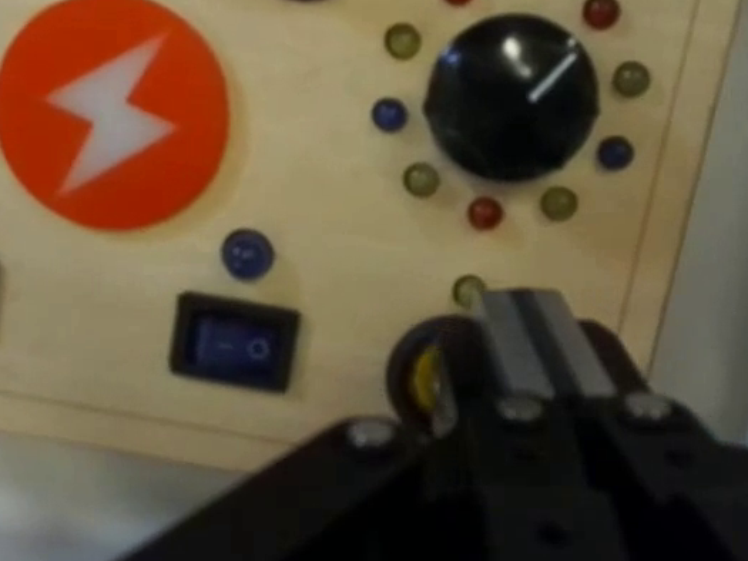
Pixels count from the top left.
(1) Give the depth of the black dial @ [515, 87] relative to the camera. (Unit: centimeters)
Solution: 16.0 centimeters
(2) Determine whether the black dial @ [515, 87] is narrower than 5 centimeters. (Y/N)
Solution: Y
